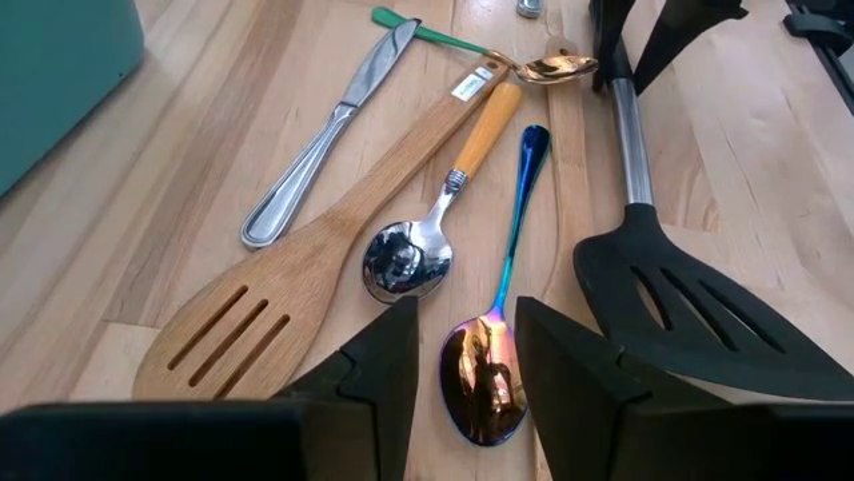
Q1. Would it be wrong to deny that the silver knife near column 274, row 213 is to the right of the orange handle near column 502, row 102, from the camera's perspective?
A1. no

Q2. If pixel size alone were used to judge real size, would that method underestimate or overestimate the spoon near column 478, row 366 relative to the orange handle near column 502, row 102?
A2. overestimate

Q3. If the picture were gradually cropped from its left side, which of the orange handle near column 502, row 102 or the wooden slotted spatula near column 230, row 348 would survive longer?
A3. the orange handle

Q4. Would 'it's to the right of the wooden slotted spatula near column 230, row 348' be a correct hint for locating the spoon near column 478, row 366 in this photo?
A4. yes

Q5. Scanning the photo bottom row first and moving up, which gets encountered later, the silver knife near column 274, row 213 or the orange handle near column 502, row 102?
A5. the orange handle

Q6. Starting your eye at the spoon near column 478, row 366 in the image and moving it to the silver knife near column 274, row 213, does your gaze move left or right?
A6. left

